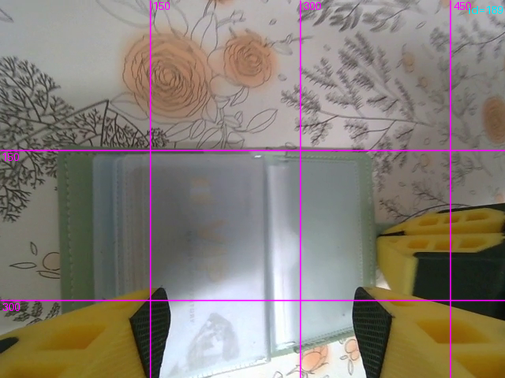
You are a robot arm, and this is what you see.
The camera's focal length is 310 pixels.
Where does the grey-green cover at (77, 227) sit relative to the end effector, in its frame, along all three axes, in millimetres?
You'd move 73 millimeters left, 5 millimeters up and 33 millimeters forward.
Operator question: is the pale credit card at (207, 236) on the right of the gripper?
No
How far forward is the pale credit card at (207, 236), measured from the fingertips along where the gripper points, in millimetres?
Something like 51 millimeters.
